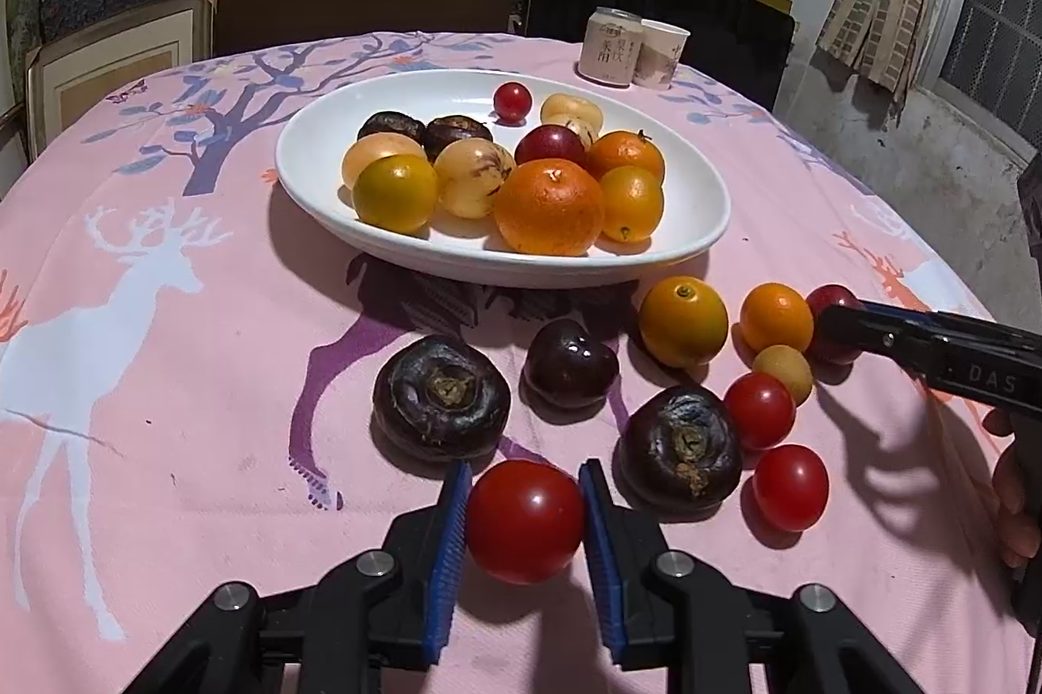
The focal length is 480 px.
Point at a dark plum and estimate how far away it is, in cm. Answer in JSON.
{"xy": [570, 363], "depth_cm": 16.0}
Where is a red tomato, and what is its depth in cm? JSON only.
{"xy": [525, 520], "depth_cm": 10.0}
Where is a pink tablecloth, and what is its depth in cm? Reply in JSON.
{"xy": [144, 391], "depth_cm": 13.9}
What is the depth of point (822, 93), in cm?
127.7
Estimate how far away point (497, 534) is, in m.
0.101
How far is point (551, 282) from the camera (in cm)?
18.2
